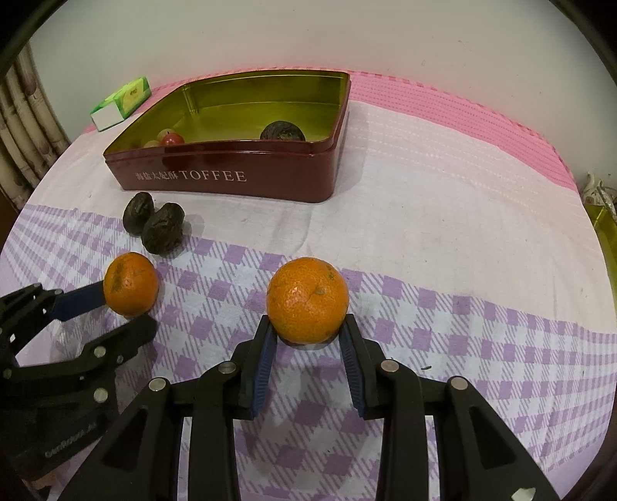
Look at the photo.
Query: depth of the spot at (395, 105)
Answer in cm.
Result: 26
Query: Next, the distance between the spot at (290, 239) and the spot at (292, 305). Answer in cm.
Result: 6
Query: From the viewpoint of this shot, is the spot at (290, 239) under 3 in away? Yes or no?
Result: no
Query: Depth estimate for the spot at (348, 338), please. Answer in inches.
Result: 4
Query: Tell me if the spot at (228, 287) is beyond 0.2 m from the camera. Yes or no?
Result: no
